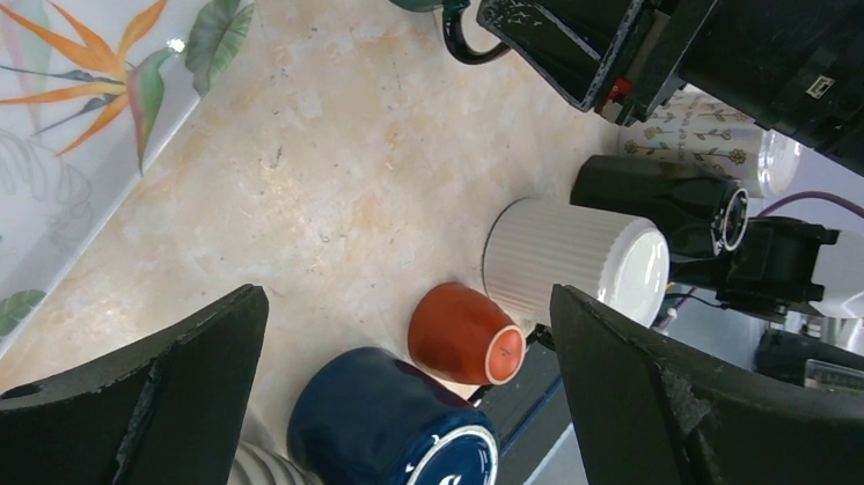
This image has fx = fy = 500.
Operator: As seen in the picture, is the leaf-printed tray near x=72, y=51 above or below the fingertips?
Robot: Above.
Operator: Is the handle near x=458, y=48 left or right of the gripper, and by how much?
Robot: Right by 2.9 centimetres.
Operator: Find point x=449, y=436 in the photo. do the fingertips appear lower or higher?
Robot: Higher.
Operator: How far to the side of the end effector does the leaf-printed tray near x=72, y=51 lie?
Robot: Left by 12.5 centimetres.
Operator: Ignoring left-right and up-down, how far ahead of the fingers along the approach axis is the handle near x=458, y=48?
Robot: Around 18.4 centimetres.
